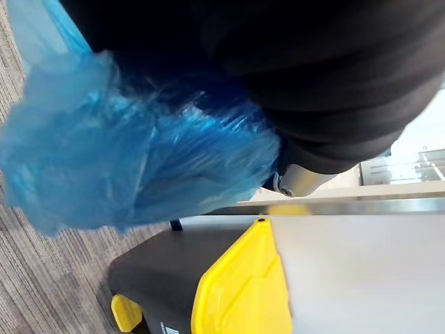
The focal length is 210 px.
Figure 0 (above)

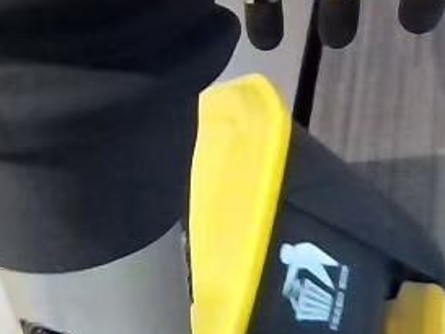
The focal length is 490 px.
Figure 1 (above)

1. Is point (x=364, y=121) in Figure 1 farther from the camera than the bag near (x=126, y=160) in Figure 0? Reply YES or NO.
YES
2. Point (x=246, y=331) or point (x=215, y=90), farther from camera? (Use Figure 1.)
point (x=215, y=90)
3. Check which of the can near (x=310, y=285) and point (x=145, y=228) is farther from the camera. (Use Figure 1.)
the can near (x=310, y=285)
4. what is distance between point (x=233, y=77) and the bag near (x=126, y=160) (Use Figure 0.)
2.1 inches
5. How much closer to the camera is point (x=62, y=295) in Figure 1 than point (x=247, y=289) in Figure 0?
15.8 inches
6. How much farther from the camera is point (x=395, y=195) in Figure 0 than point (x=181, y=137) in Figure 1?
15.2 inches
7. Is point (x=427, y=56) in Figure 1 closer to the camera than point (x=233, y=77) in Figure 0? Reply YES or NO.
NO
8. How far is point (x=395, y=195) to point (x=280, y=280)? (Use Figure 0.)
14.8 inches
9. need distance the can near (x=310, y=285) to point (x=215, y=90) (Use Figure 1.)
8.2 inches
